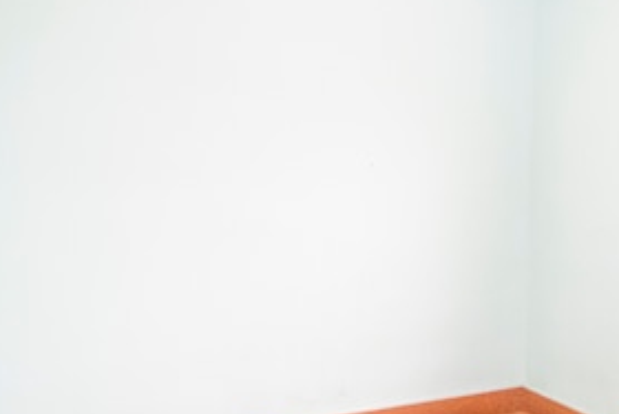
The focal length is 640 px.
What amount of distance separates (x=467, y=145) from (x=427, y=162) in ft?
0.92

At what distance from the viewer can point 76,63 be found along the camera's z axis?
9.57 ft

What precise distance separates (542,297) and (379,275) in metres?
1.01

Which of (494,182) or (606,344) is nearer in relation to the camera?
(606,344)

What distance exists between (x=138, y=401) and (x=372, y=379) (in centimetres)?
112

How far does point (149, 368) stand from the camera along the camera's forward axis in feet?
10.0

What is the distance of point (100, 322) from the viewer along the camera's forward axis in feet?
9.85

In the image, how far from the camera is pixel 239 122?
10.3 feet

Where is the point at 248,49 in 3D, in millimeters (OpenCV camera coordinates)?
(-259, -741, 3119)

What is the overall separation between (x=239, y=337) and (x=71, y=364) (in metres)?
0.69

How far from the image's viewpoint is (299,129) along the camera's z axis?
10.6 feet

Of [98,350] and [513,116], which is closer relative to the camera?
[98,350]

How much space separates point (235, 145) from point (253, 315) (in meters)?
0.82

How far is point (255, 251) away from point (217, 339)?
0.44 m

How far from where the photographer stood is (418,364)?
11.5 feet

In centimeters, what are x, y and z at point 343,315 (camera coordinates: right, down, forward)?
(20, 56, 334)

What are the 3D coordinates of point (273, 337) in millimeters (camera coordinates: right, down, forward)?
(-150, 634, 3226)

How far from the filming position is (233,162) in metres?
3.13

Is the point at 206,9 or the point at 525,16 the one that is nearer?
the point at 206,9

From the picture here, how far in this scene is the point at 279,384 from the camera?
3.23 meters

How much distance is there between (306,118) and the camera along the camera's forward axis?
3.23m
